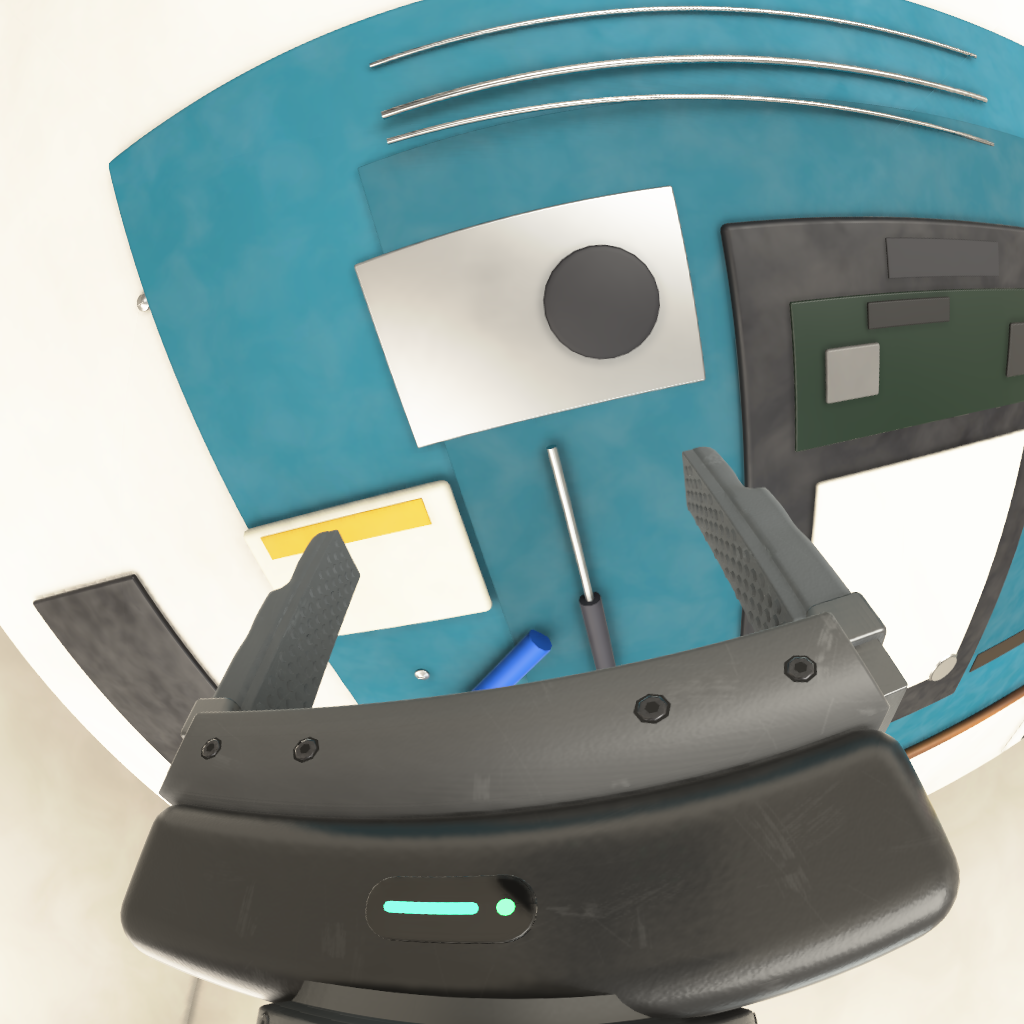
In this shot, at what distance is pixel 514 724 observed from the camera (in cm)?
6.2

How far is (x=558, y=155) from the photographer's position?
9.37 inches

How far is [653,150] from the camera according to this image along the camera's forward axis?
0.234m

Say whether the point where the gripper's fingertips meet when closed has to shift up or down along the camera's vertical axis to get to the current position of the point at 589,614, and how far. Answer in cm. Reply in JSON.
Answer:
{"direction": "down", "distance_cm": 8.0}

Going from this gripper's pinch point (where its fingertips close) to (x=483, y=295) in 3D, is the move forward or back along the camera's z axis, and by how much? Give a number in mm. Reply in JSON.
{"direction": "forward", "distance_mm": 126}

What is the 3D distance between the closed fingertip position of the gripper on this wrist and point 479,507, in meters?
0.203

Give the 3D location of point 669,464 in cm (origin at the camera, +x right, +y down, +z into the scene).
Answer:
(11.1, -3.3, 33.9)

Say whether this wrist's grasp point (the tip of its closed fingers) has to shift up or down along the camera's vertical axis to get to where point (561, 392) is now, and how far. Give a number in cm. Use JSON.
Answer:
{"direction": "up", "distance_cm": 7.8}

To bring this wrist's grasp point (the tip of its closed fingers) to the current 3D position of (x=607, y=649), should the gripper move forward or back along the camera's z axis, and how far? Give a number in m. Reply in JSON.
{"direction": "forward", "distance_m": 0.257}

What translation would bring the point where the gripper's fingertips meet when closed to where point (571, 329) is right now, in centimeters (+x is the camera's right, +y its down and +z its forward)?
(3.7, -11.2, 13.1)

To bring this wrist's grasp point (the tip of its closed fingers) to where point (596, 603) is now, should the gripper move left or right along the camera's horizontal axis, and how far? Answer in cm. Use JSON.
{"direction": "right", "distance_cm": 6.7}

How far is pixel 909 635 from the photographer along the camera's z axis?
1.390 feet

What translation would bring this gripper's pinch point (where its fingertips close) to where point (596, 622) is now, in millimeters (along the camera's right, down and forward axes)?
(69, 88, 238)

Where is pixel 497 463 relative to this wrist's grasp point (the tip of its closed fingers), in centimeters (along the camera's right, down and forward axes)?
(-0.9, -3.5, 18.5)

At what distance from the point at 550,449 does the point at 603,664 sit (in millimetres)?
206

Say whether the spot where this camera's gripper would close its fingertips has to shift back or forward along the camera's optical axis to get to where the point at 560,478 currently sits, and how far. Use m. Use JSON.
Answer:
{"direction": "forward", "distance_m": 0.180}

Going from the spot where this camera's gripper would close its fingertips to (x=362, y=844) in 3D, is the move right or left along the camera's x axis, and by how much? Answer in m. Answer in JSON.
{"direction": "left", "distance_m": 0.017}

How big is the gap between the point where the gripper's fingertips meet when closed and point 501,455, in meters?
0.186
